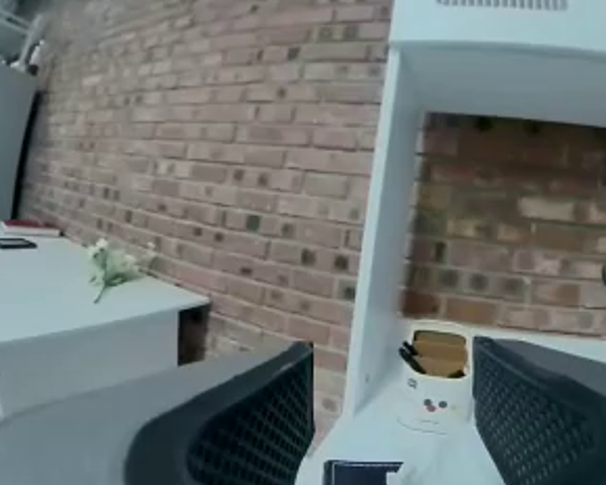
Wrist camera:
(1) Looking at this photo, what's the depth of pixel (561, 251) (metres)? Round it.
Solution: 0.50 m or so.
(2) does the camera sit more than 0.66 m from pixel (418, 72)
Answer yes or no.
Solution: No.
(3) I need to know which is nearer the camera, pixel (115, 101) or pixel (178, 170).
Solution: Pixel (178, 170) is in front.
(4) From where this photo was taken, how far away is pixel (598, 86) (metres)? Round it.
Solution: Looks like 0.28 m.
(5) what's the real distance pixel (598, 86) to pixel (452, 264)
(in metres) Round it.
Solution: Around 0.43 m.
